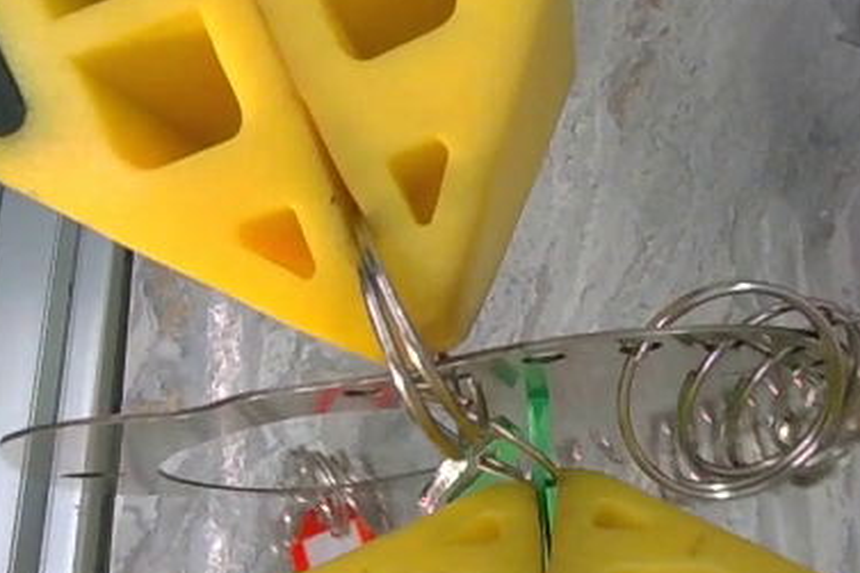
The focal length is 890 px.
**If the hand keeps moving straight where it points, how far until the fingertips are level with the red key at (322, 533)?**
4.4 in

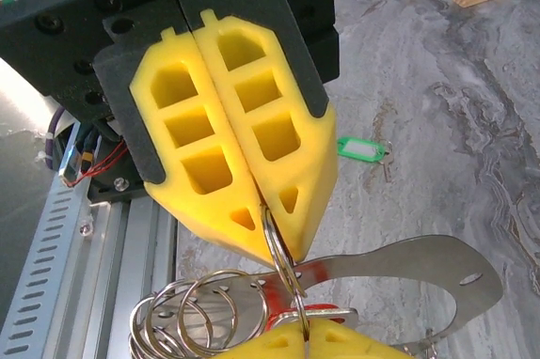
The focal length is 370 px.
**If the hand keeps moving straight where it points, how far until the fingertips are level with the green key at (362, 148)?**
10.1 in

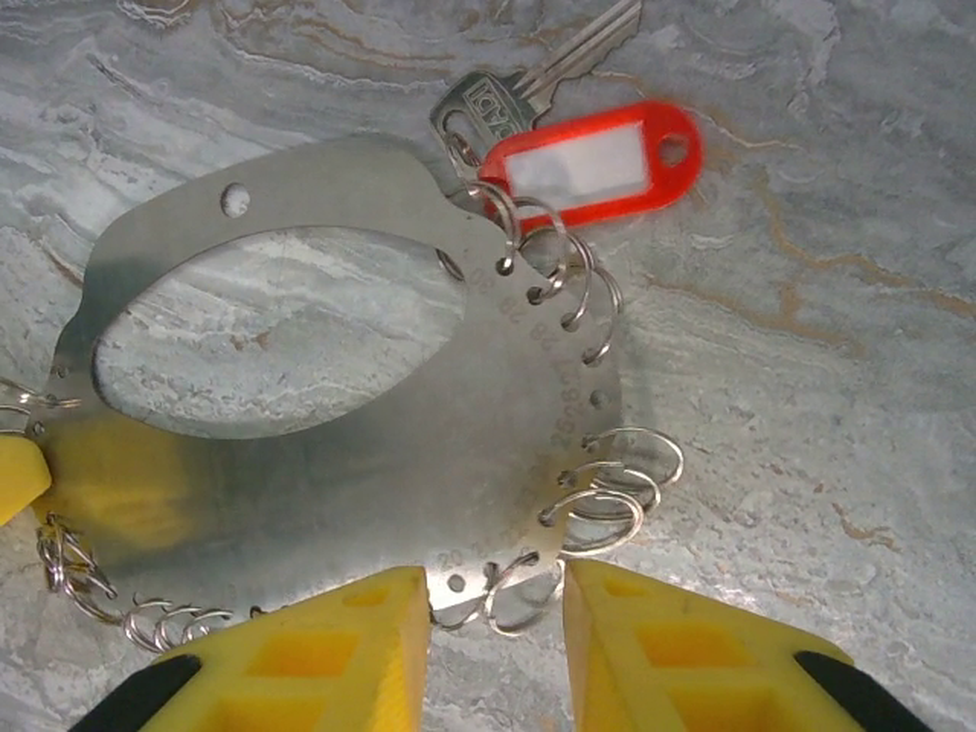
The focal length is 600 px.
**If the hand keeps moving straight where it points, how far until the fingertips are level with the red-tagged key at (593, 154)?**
2.8 in

